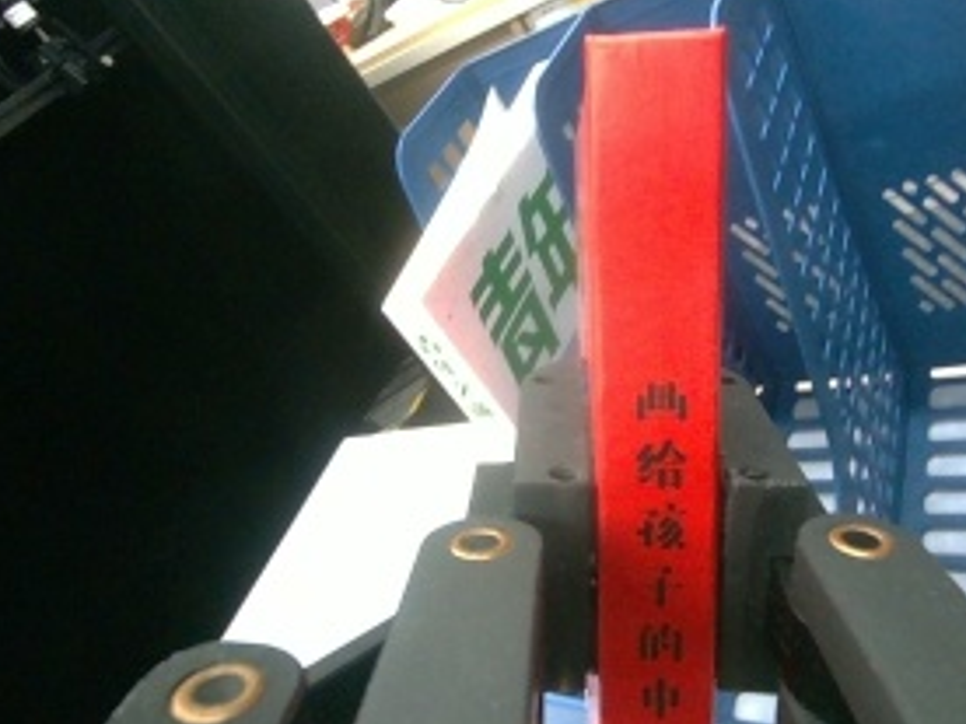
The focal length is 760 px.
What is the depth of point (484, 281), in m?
0.283
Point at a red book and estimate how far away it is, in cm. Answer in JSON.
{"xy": [649, 166], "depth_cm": 7.2}
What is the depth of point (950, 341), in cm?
42.8
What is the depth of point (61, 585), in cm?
127.0
